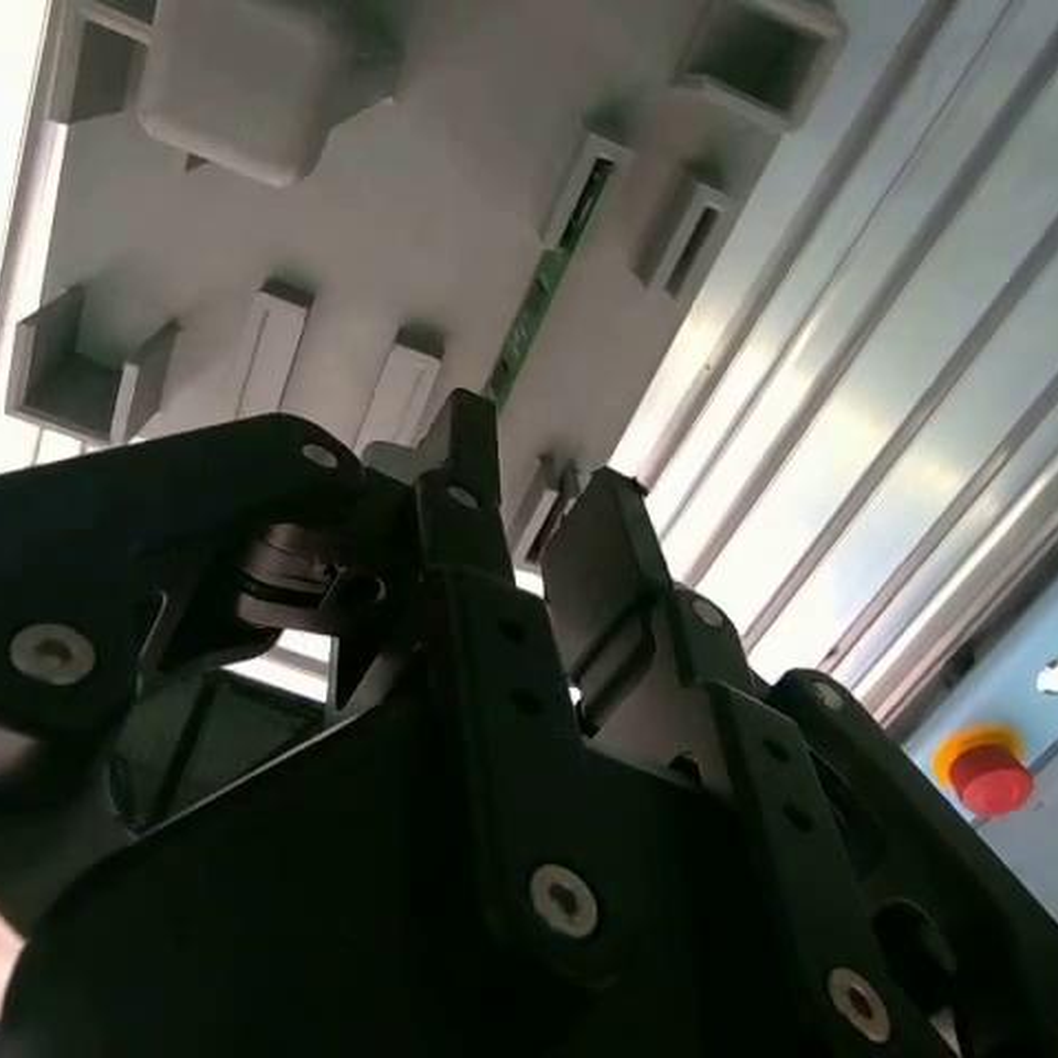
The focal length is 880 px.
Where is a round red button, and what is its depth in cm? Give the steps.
Location: (992, 783)
Edge pixels: (963, 749), (1017, 810)
Apparent span = √((1017 − 963)² + (810 − 749)²) = 81 px
True span ≈ 3.2 cm
Depth = focal length × true span ÷ apparent span = 880 × 3.2 ÷ 81 = 34.8 cm
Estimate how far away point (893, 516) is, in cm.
34.5
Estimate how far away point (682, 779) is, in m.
0.093
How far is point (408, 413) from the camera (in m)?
0.305
